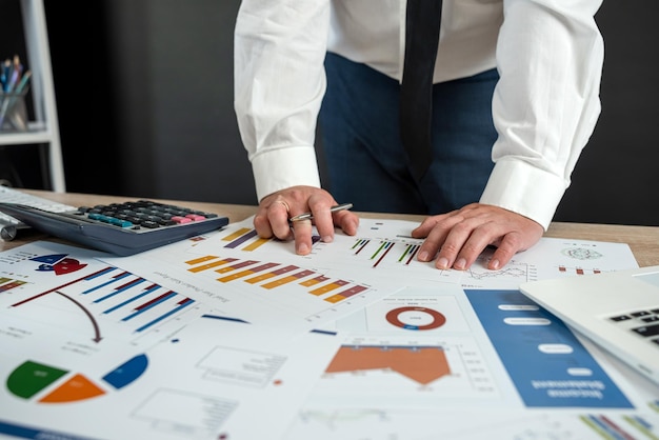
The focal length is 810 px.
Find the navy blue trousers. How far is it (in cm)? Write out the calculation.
Location: (384, 152)
Edges: (321, 126), (490, 156)
Size in pixels = √((490 − 321)² + (156 − 126)²) = 172 px
Real size ≈ 33.6 cm
Distance = focal length × real size / size in pixels = 810 × 33.6 / 172 = 158.2 cm
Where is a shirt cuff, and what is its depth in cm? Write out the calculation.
Location: (524, 191)
Edges: (490, 179), (559, 201)
Size in pixels = √((559 − 490)² + (201 − 179)²) = 72 px
Real size ≈ 10.8 cm
Distance = focal length × real size / size in pixels = 810 × 10.8 / 72 = 121.5 cm
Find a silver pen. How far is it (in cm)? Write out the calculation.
Location: (312, 216)
Edges: (288, 219), (352, 204)
Size in pixels = √((352 − 288)² + (219 − 204)²) = 66 px
Real size ≈ 9.7 cm
Distance = focal length × real size / size in pixels = 810 × 9.7 / 66 = 119.0 cm
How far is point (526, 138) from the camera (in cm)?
121.7
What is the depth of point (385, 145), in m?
1.600
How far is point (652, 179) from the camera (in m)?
2.014
